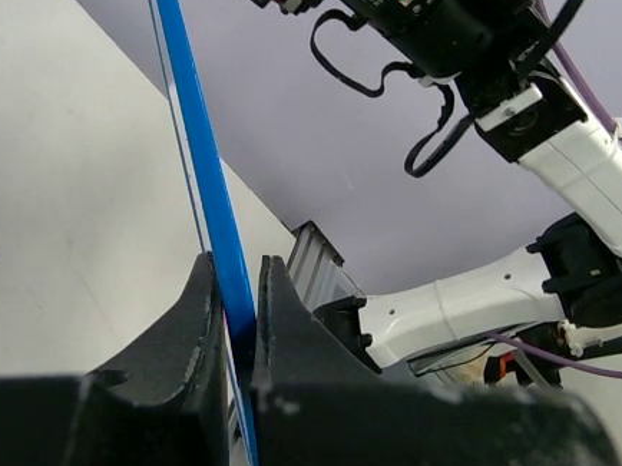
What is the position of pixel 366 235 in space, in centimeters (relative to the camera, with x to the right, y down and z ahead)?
(8.8, 0.4, 92.2)

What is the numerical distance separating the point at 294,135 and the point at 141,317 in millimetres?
391

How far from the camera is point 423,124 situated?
806 millimetres

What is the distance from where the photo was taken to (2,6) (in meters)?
0.64

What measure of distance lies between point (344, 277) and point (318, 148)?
0.759 feet

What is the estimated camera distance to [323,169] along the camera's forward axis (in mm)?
875

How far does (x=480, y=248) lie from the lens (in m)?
0.89

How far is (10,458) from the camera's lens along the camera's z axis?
1.22 inches

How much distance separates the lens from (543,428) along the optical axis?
1.32 inches

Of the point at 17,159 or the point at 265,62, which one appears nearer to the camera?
the point at 17,159

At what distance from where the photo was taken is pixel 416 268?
937mm

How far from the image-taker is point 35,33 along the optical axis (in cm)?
65.9

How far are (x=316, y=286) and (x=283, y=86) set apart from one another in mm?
304

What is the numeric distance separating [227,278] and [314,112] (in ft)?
2.42

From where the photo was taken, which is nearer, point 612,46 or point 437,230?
point 612,46

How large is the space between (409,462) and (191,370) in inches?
1.99

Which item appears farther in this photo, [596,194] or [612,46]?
[612,46]

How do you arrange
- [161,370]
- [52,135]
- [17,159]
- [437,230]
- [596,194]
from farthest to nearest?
[437,230] → [52,135] → [17,159] → [596,194] → [161,370]

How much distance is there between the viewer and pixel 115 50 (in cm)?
77.1

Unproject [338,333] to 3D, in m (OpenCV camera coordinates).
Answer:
(0.029, 0.105, 0.603)

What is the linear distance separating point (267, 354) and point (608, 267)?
49.7 cm

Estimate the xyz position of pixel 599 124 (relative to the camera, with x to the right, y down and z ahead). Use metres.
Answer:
(0.203, -0.077, 0.405)

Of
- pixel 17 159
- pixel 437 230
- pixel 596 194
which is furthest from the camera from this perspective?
pixel 437 230
